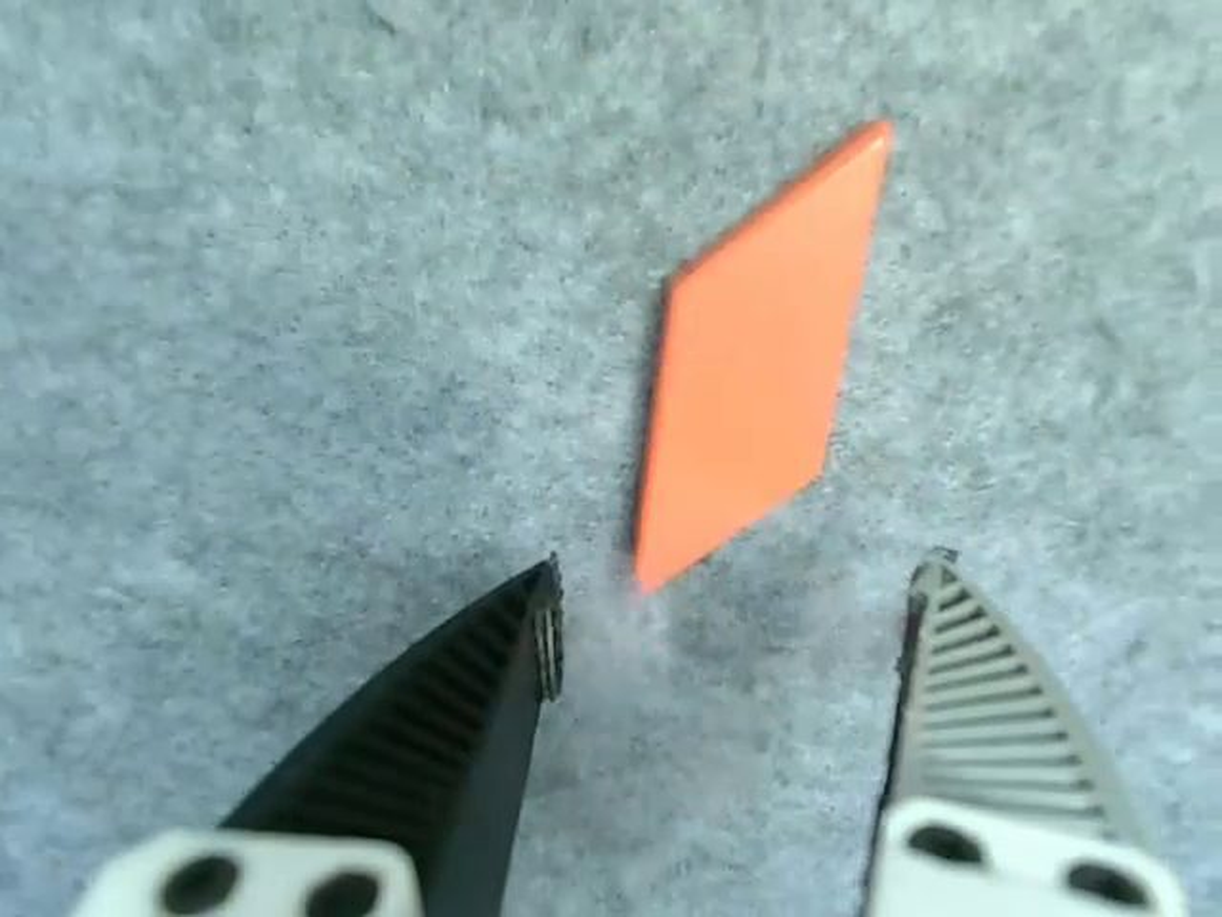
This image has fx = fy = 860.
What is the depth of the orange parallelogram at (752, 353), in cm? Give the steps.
True size ~ 2.7 cm
Edge pixels: (663, 335), (841, 372)
Apparent size = sqrt((841 - 663)**2 + (372 - 335)**2) = 182 px
Distance = focal length * true size / apparent size = 860 * 2.7 / 182 = 12.8 cm
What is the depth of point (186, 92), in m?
0.115
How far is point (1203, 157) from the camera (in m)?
0.119
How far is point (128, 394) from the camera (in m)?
0.129
